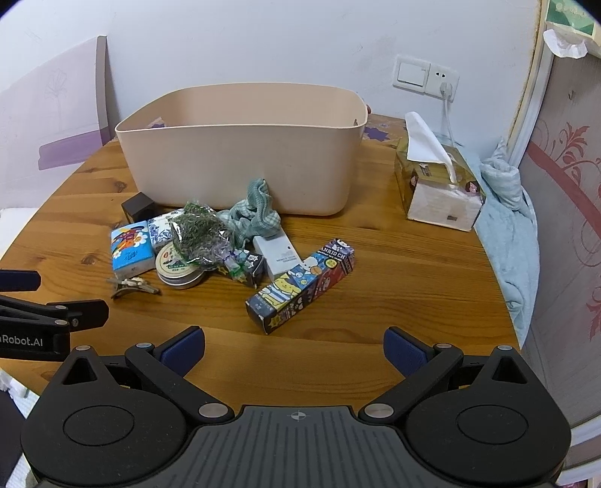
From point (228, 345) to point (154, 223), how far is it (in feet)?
0.539

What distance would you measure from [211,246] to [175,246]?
0.034 meters

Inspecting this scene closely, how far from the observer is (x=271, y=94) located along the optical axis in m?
0.380

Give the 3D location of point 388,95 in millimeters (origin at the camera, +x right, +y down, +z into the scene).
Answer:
(226, -429, 594)

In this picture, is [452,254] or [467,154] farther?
[467,154]

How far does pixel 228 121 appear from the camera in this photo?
0.415 metres

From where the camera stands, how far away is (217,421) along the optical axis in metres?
0.054

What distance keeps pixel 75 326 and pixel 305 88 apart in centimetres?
41.8

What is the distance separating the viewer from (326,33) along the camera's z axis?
489mm

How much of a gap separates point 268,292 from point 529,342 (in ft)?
2.297

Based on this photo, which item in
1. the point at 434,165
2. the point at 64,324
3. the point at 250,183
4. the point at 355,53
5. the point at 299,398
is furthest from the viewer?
the point at 355,53

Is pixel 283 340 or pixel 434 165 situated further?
pixel 434 165

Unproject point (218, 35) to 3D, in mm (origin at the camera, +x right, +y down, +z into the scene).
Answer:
(-198, -562, 495)

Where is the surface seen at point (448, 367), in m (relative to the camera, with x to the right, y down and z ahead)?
(0.046, 0.032, 0.073)

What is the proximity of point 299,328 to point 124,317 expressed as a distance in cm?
16.7

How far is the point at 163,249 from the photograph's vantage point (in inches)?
10.16

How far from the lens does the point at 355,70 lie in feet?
1.820

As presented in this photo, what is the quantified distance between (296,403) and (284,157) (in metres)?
0.217

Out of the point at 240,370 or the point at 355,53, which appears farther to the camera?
the point at 355,53

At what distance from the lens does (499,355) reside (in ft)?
0.239

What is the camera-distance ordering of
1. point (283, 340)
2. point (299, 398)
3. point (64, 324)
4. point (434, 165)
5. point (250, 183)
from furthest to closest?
point (434, 165)
point (250, 183)
point (283, 340)
point (299, 398)
point (64, 324)

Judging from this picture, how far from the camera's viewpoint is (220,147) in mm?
249

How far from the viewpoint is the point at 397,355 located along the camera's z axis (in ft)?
0.386
